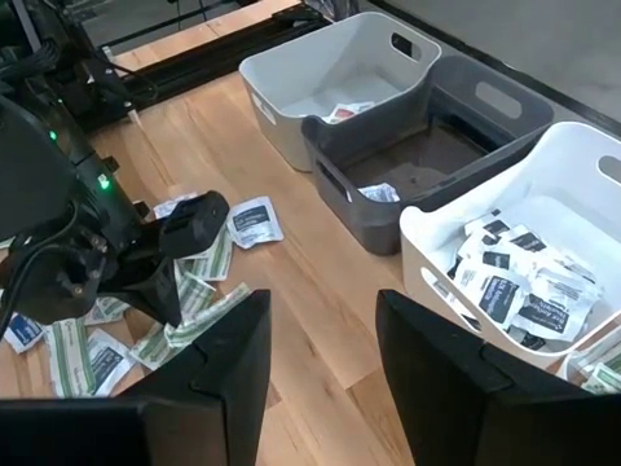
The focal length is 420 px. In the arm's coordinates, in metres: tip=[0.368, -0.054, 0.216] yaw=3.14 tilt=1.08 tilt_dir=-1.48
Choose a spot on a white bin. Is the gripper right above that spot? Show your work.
White bin: at (602, 201)
Going straight down, the gripper lands: below the image
Error right in the image ≈ 0.226 m
Error up in the image ≈ 0.194 m
Image right, in the arm's axes = (cos(yaw), sin(yaw)) = (cos(3.14), sin(3.14)) = (-1.000, 0.002)
Image up, in the arm's axes = (-sin(yaw), cos(yaw)) = (-0.002, -1.000)
Move = error right × image right + error up × image up = 0.226 × (-1.000, 0.002) + 0.194 × (-0.002, -1.000) = (-0.226, -0.194) m
New position = tip + move = (0.368, -0.054) + (-0.226, -0.194) = (0.142, -0.248) m
Distance to move = √((-0.226)² + (-0.194)²) = 0.298 m
Lined up (within 0.02 m)? 0.298 ≥ 0.02, so no
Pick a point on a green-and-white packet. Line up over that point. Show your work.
Green-and-white packet: at (65, 334)
Going straight down, the gripper lands: below the image
Error right in the image ≈ -0.250 m
Error up in the image ≈ 0.116 m
Image right, in the arm's axes = (cos(yaw), sin(yaw)) = (cos(3.14), sin(3.14)) = (-1.000, 0.002)
Image up, in the arm's axes = (-sin(yaw), cos(yaw)) = (-0.002, -1.000)
Move = error right × image right + error up × image up = -0.250 × (-1.000, 0.002) + 0.116 × (-0.002, -1.000) = (0.250, -0.117) m
New position = tip + move = (0.368, -0.054) + (0.250, -0.117) = (0.618, -0.171) m
Distance to move = √(0.250² + (-0.117)²) = 0.276 m
Lined up before moving (within 0.02 m)? 0.276 ≥ 0.02, so no
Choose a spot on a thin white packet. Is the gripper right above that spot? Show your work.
Thin white packet: at (254, 228)
Going straight down, the gripper lands: below the image
Error right in the image ≈ -0.083 m
Error up in the image ≈ 0.218 m
Image right, in the arm's axes = (cos(yaw), sin(yaw)) = (cos(3.14), sin(3.14)) = (-1.000, 0.002)
Image up, in the arm's axes = (-sin(yaw), cos(yaw)) = (-0.002, -1.000)
Move = error right × image right + error up × image up = -0.083 × (-1.000, 0.002) + 0.218 × (-0.002, -1.000) = (0.083, -0.218) m
New position = tip + move = (0.368, -0.054) + (0.083, -0.218) = (0.451, -0.272) m
Distance to move = √(0.083² + (-0.218)²) = 0.233 m
Lined up (within 0.02 m)? 0.233 ≥ 0.02, so no
